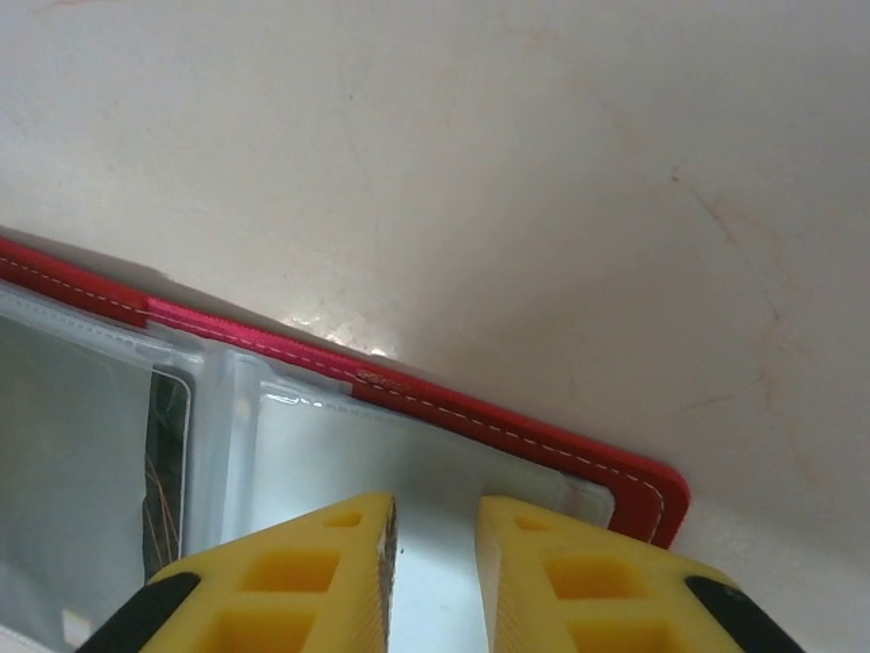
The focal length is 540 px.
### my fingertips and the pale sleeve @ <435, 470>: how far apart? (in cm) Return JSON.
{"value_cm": 0.8}

